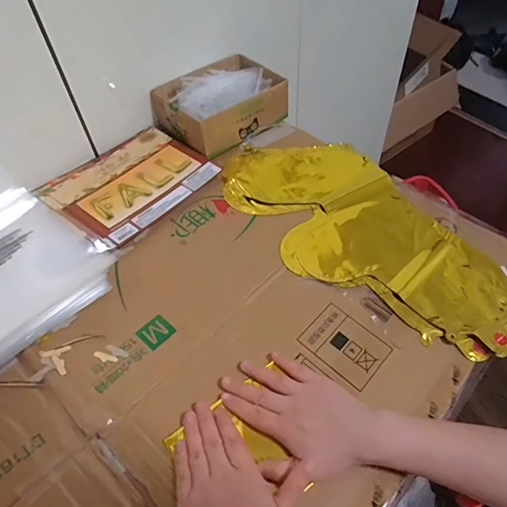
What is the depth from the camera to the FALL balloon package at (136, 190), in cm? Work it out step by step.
Edges: (35, 194), (219, 168)
Physical span across the line of sight ≈ 27.0 cm
Span in the image = √((219 - 35)² + (194 - 168)²) = 186 px
Focal length ≈ 410 px
Depth = focal length · physical span / span in the image = 410 · 27.0 / 186 = 59.5 cm
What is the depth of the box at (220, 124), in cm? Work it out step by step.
Edges: (163, 131), (286, 79)
Physical span across the line of sight ≈ 21.9 cm
Span in the image = √((286 - 163)² + (131 - 79)²) = 134 px
Depth = focal length · physical span / span in the image = 410 · 21.9 / 134 = 67.0 cm
